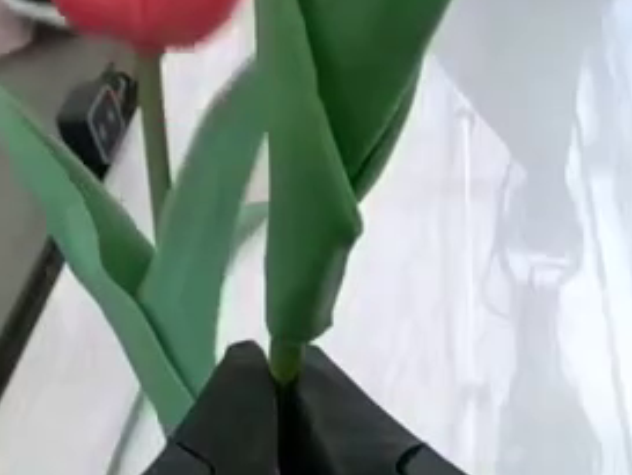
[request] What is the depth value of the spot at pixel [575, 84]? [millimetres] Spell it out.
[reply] Five hundred eighty-eight millimetres.
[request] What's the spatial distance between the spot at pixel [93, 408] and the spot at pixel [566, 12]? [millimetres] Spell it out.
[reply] Four hundred ninety-seven millimetres.
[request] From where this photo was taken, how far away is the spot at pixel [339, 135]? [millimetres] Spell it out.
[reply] Eighty-two millimetres.
